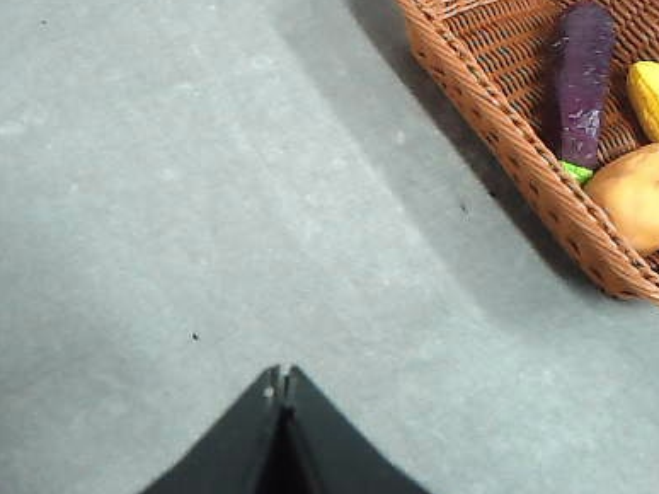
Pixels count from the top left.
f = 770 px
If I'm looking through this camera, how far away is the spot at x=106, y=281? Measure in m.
0.416 m
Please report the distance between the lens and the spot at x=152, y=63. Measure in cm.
50.2 cm
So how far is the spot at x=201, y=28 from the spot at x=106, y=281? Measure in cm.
20.6 cm
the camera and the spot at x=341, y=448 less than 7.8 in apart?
yes
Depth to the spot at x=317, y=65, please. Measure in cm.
53.1 cm
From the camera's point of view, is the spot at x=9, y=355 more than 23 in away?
no
